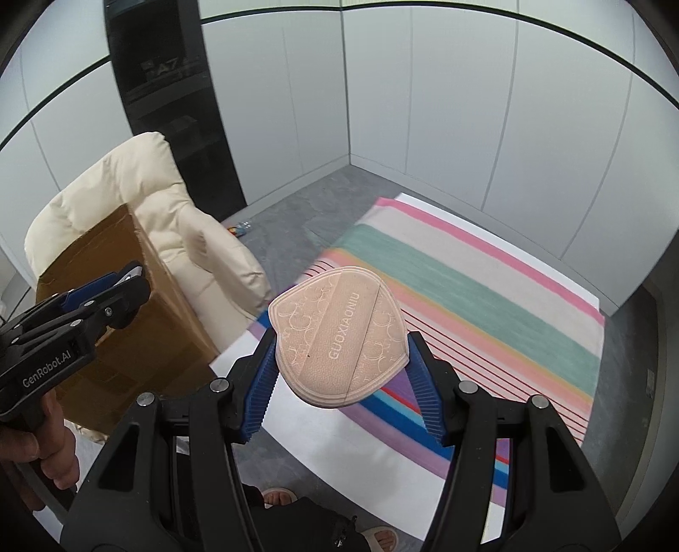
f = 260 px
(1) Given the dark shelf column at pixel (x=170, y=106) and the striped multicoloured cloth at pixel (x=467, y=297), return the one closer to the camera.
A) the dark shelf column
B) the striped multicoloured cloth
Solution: B)
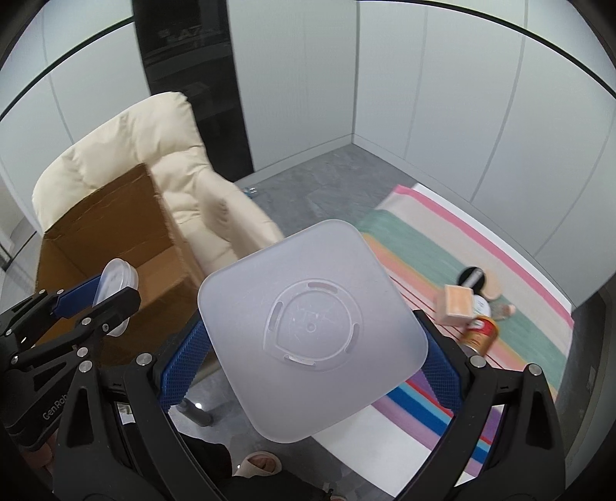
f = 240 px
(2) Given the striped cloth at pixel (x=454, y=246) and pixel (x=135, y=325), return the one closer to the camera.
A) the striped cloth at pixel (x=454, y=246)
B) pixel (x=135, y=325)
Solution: B)
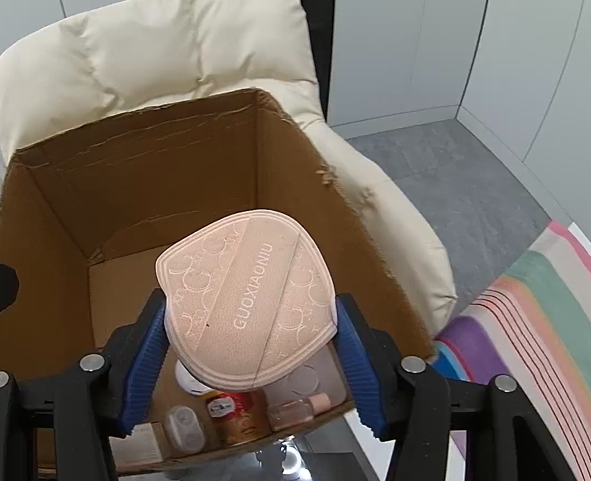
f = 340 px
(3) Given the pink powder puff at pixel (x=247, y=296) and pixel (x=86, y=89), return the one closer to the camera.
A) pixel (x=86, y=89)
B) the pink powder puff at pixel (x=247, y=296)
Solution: B)
